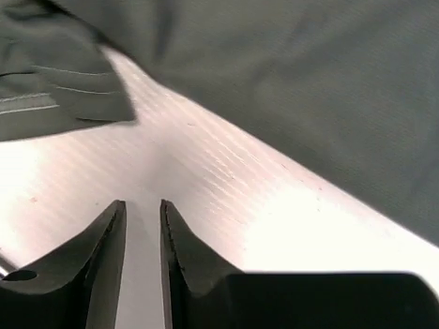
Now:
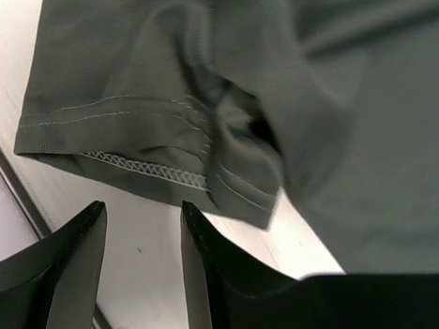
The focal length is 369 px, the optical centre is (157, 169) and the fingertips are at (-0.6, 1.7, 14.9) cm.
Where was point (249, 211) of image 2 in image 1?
[105, 104]
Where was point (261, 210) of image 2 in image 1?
[114, 96]
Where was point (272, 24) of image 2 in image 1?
out of view
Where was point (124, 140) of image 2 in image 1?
out of view
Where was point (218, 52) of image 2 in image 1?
out of view
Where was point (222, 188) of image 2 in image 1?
[63, 94]
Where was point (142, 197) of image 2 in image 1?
[6, 141]
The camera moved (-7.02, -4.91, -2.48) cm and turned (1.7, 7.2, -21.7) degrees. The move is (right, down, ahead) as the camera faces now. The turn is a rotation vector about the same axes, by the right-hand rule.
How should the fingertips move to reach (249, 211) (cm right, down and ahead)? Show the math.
Match in image 1: (105, 104)
Lens distortion: small
Corrected for the turn = (105, 104) rotated by (-1.7, -7.2, 21.7) degrees = (85, 90)
Shift in x = 85 − 249 = -164 px
Pixels from centre = 85 − 157 = -72 px
Depth = (focal length × move right − pixels from centre × move ahead) ÷ shift = (369 × (-7.02) − (-72) × (-2.48)) ÷ (-164) = (-2590.38 − 178.56) ÷ (-164) = -2768.94 ÷ (-164) = 16.9 cm
Right of the camera = (x − centre x) × depth ÷ focal length = (249 − 157) × 16.9 ÷ 369 = 4.2 cm
Down from the camera = (y − centre y) × depth ÷ focal length = (211 − 169) × 16.9 ÷ 369 = 1.9 cm
Offset = (right, down, depth) − fingertips = (4.2, 1.9, 16.9) − (-0.6, 1.7, 14.9) = (4.8, 0.2, 2.0) cm
Would closing now pinch that exact spot? maybe
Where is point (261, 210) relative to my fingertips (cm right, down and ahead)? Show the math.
Match in image 1: (114, 96)
Lens distortion: small
Corrected for the turn = (114, 96) rotated by (-1.7, -7.2, 21.7) degrees = (96, 86)
Shift in x = 96 − 261 = -165 px
Pixels from centre = 96 − 157 = -61 px
Depth = (focal length × move right − pixels from centre × move ahead) ÷ shift = (369 × (-7.02) − (-61) × (-2.48)) ÷ (-165) = (-2590.38 − 151.28) ÷ (-165) = -2741.66 ÷ (-165) = 16.6 cm
Right of the camera = (x − centre x) × depth ÷ focal length = (261 − 157) × 16.6 ÷ 369 = 4.7 cm
Down from the camera = (y − centre y) × depth ÷ focal length = (210 − 169) × 16.6 ÷ 369 = 1.8 cm
Offset = (right, down, depth) − fingertips = (4.7, 1.8, 16.6) − (-0.6, 1.7, 14.9) = (5.3, 0.1, 1.7) cm
Would closing now pinch that exact spot? no
